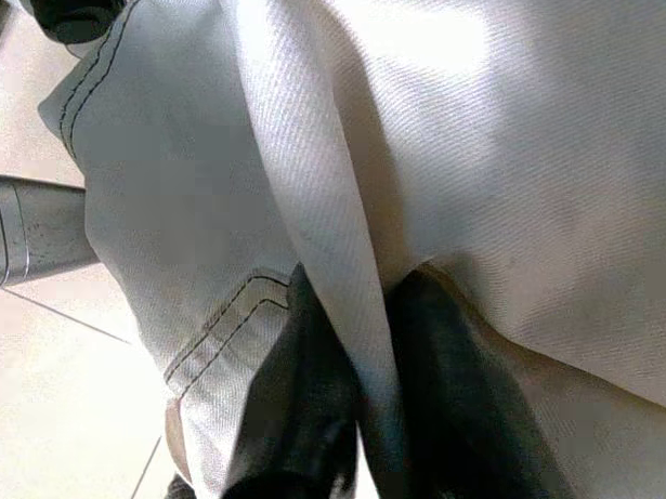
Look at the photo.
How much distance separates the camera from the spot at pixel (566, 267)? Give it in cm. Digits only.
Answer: 8.0
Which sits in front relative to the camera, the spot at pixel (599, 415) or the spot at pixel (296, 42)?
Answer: spot at pixel (296, 42)
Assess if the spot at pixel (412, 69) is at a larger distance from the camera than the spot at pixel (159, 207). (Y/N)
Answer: N
